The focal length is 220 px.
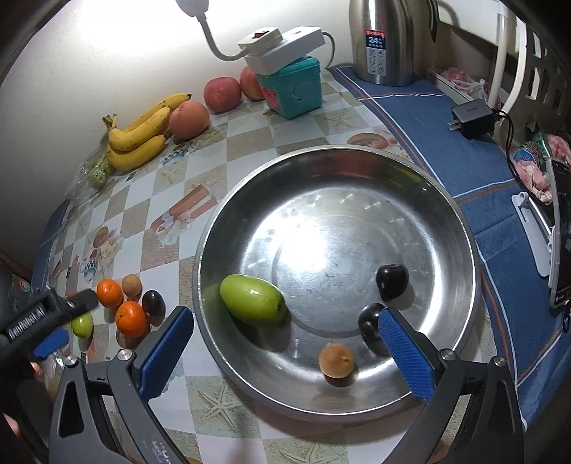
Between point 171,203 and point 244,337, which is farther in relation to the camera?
point 171,203

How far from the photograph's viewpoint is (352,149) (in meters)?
0.192

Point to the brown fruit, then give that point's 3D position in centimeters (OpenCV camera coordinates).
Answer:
[336,359], at (3.5, 7.7, 13.1)

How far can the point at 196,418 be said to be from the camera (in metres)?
0.143

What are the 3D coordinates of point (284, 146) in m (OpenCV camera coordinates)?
(0.000, -0.128, 0.261)

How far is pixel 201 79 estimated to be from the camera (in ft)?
1.104

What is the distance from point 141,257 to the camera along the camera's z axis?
239 millimetres

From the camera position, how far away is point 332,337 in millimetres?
158

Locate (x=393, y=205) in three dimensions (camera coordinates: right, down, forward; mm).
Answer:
(106, -39, 192)

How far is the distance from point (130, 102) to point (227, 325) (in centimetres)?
53.0

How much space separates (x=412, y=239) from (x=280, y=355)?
0.152m

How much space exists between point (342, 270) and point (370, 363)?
0.082 m

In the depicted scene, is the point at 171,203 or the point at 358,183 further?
the point at 171,203

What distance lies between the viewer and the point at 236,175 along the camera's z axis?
0.255 meters

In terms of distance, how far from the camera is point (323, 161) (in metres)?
0.206

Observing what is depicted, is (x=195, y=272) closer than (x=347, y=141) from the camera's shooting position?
Yes

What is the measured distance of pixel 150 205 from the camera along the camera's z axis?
27.7 centimetres

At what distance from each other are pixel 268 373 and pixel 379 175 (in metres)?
0.202

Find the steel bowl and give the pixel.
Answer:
[460,221]
